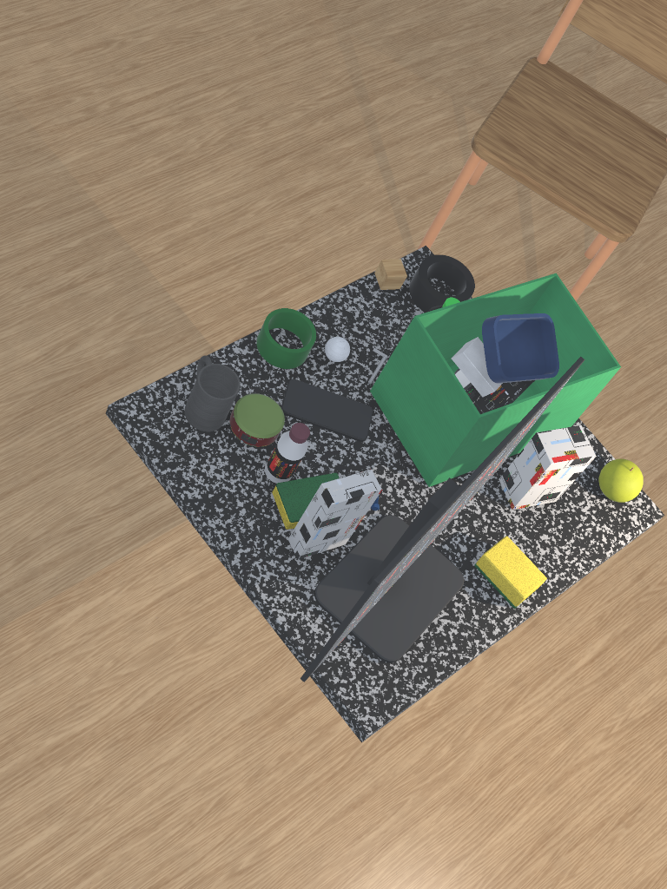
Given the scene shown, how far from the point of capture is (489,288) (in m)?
3.792

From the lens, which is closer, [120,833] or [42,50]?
[120,833]

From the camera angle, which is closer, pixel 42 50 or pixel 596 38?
pixel 596 38

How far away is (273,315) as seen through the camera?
2.428 metres

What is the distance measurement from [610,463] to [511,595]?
0.328m

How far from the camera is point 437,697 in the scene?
311.7cm

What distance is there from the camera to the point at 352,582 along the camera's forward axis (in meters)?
2.250

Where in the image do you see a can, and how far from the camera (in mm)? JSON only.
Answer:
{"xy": [257, 420], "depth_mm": 2324}

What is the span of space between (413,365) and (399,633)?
1.417 ft

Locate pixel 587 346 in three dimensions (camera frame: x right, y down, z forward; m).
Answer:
(0.425, -0.163, 2.421)

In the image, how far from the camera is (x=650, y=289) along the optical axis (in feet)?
13.050

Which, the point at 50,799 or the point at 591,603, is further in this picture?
the point at 591,603

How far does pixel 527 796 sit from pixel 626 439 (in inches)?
40.33

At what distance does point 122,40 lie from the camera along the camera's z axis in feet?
12.639

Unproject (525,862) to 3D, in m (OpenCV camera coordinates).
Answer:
(0.396, 0.861, 2.981)

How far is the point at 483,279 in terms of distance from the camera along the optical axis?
380.3cm

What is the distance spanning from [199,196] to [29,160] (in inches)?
16.71

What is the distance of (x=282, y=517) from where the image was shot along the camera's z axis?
2278 millimetres
